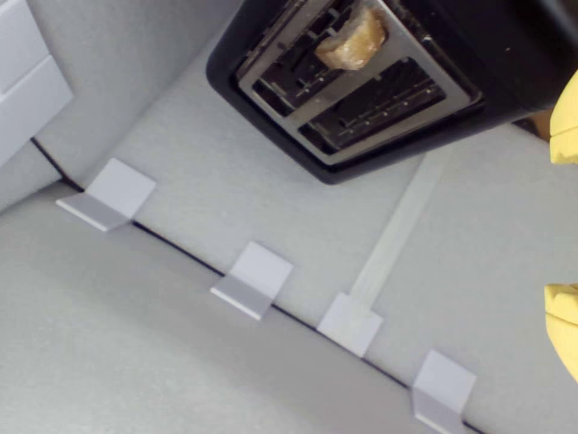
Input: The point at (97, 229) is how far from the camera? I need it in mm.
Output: Around 544 mm.
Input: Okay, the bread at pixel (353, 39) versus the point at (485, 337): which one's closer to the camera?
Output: The bread at pixel (353, 39).
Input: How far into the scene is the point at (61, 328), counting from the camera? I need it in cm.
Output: Around 43.2 cm.
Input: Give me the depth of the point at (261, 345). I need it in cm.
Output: Around 52.0 cm.
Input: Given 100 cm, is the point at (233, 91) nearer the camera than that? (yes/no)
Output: Yes.
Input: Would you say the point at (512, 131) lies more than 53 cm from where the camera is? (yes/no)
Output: Yes.
